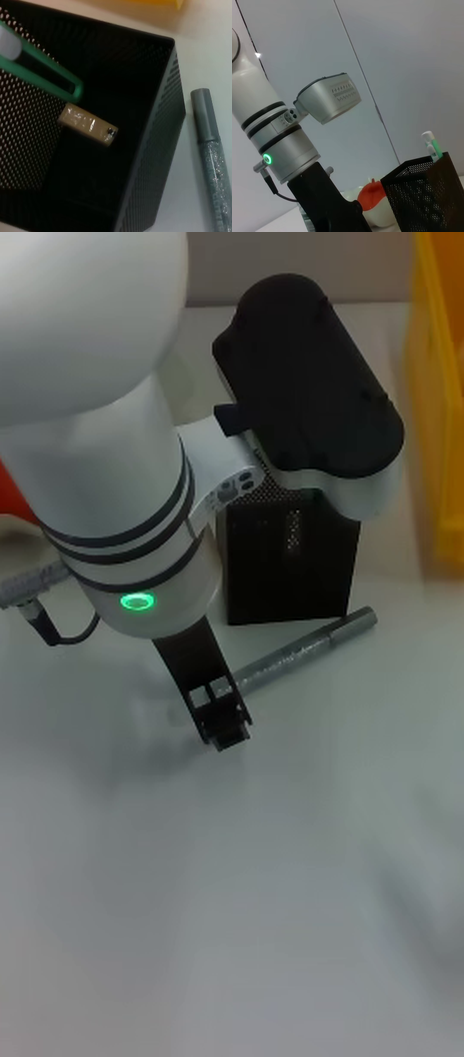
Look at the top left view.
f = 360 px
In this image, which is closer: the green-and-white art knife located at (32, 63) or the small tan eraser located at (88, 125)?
the green-and-white art knife
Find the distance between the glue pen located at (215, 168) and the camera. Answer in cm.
20.5 centimetres
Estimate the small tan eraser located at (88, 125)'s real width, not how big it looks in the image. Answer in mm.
13 millimetres
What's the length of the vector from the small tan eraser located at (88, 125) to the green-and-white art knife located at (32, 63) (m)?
0.049 metres
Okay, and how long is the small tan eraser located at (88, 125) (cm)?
3.2 centimetres
